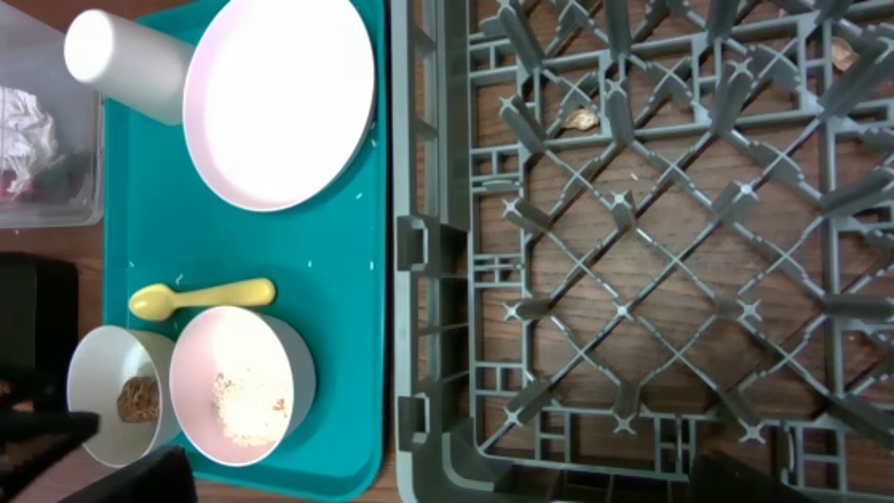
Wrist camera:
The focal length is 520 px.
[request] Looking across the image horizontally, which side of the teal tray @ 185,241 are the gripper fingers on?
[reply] right
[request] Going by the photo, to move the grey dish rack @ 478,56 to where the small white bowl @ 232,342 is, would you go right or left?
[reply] left
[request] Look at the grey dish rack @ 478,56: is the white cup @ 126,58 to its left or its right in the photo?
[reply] left
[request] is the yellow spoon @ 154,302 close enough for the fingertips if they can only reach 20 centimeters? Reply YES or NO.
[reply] NO
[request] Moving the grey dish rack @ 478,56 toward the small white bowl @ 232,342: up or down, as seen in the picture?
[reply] down
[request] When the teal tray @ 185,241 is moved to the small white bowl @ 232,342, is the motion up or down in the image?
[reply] down
